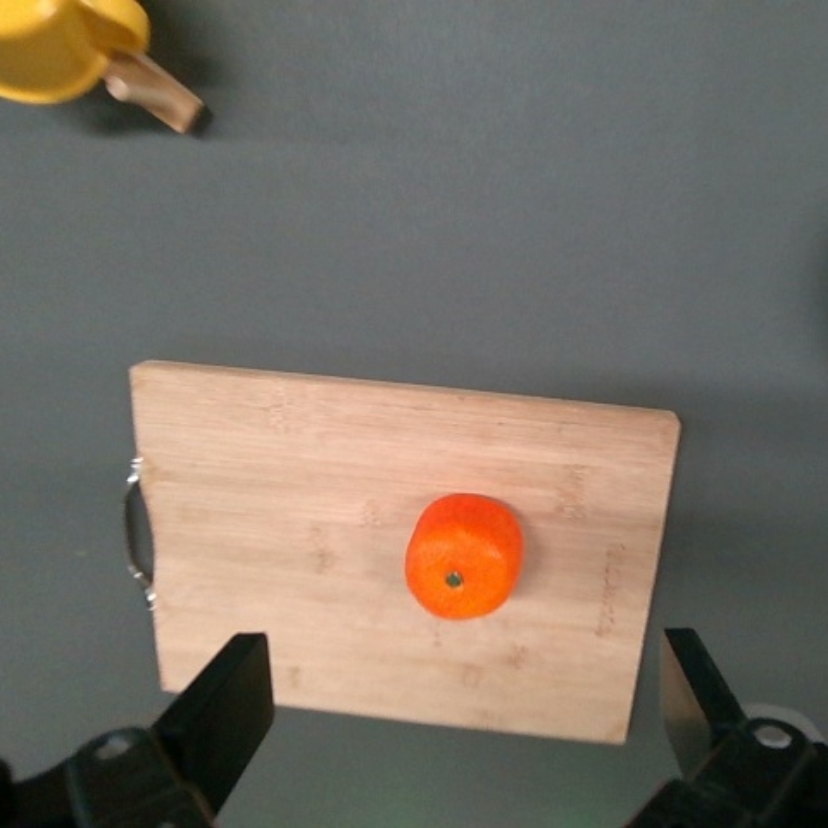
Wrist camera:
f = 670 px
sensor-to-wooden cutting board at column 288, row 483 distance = 419 mm
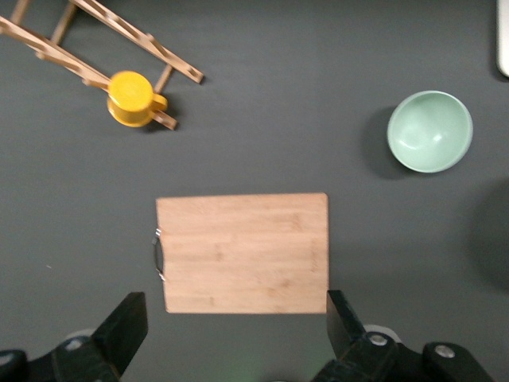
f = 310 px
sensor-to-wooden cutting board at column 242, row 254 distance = 609 mm
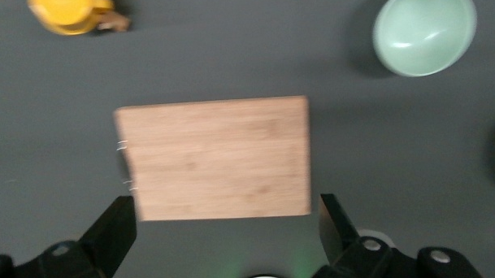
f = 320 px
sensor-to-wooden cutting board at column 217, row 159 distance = 577 mm
